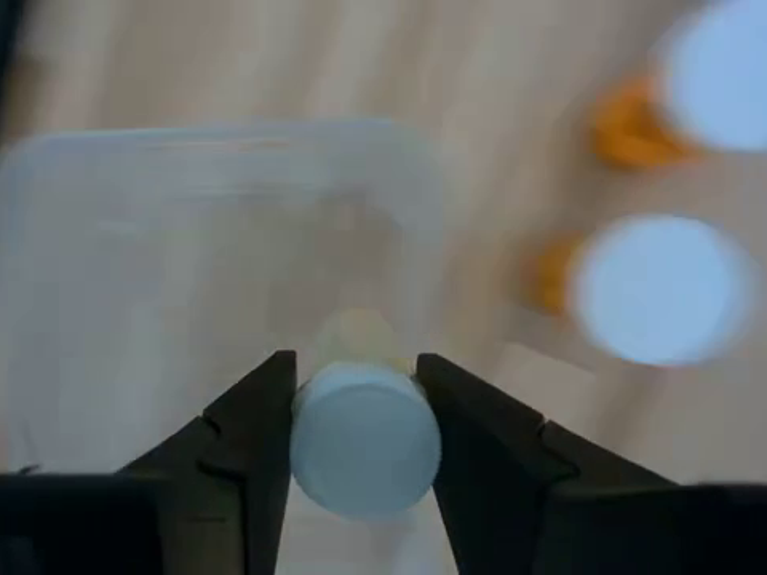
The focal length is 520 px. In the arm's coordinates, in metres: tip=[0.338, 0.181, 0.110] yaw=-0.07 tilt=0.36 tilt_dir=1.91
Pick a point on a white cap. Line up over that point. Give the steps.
White cap: pixel (366, 444)
Going straight down, the gripper lands at: (366, 382)
Gap right in the picture ~ 0.002 m
Gap up in the picture ~ -0.005 m
Picture right, in the arm's axes = (cos(yaw), sin(yaw)) = (cos(-0.07), sin(-0.07)) = (0.998, -0.070)
Picture up, in the arm's axes = (-sin(yaw), cos(yaw)) = (0.070, 0.998)
Move = gap right * picture right + gap up * picture up = 0.002 * (0.998, -0.070) + (-0.005) * (0.070, 0.998) = (0.002, -0.005) m
Goal = tip + move = (0.338, 0.181) + (0.002, -0.005) = (0.340, 0.176) m
Length of the move = sqrt(0.002**2 + (-0.005)**2) = 0.005 m
Lined up already (within 0.02 m)? 0.005 < 0.02, so yes
